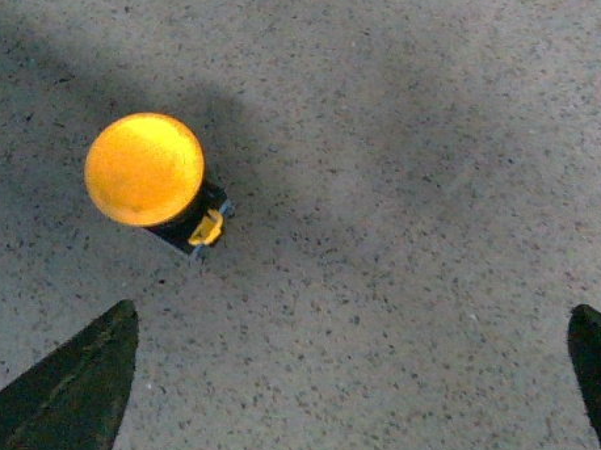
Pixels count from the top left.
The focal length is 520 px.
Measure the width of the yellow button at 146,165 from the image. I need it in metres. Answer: 0.038 m
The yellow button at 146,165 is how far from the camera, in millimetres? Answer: 169 mm
